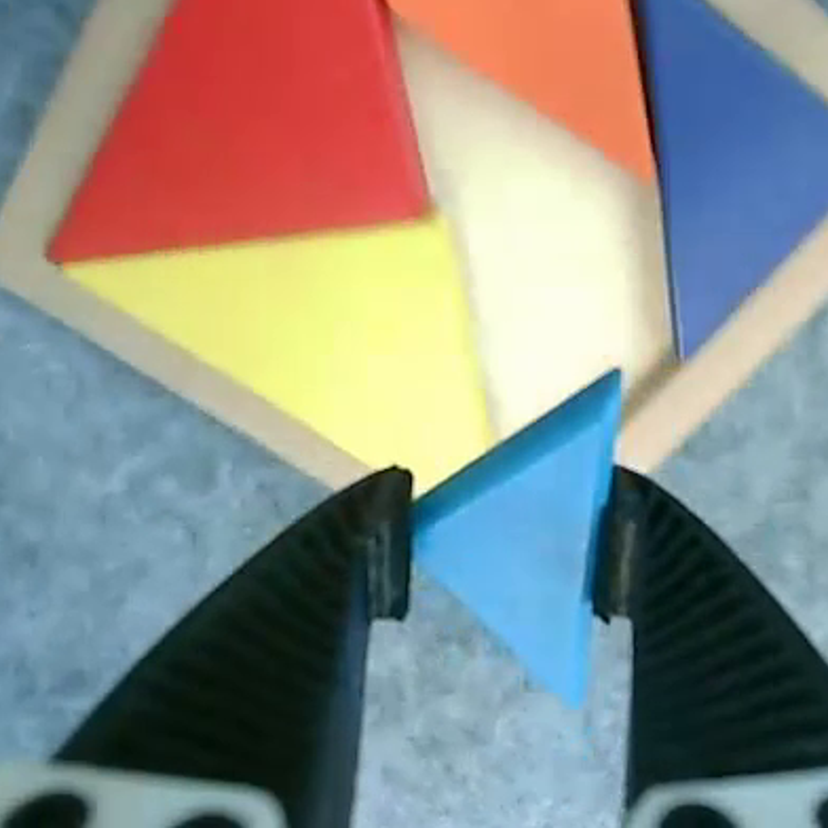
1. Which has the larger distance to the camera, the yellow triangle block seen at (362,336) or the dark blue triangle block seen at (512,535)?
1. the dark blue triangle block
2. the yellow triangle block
2. the yellow triangle block
